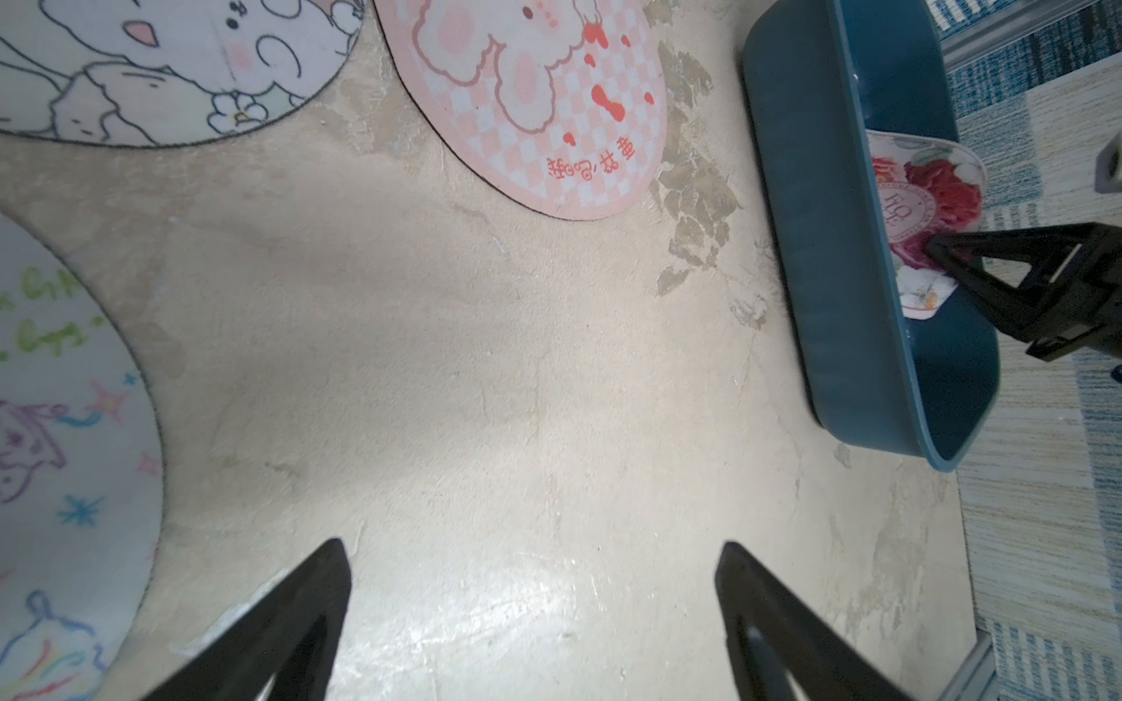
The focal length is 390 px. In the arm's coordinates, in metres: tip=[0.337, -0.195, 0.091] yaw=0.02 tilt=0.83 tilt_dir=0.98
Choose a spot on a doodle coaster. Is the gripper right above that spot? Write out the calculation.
Doodle coaster: at (535, 83)
Going straight down, the gripper lands at: (447, 506)
Gap right in the picture ≈ 0.033 m
Gap up in the picture ≈ 0.186 m
Picture right, in the arm's axes = (cos(yaw), sin(yaw)) = (cos(0.02), sin(0.02)) = (1.000, 0.020)
Picture up, in the arm's axes = (-sin(yaw), cos(yaw)) = (-0.020, 1.000)
Move = gap right × picture right + gap up × picture up = 0.033 × (1.000, 0.020) + 0.186 × (-0.020, 1.000) = (0.029, 0.187) m
Goal = tip + move = (0.337, -0.195) + (0.029, 0.187) = (0.366, -0.008) m
Distance to move = √(0.029² + 0.187²) = 0.189 m
Lined up (within 0.02 m)? 0.189 ≥ 0.02, so no
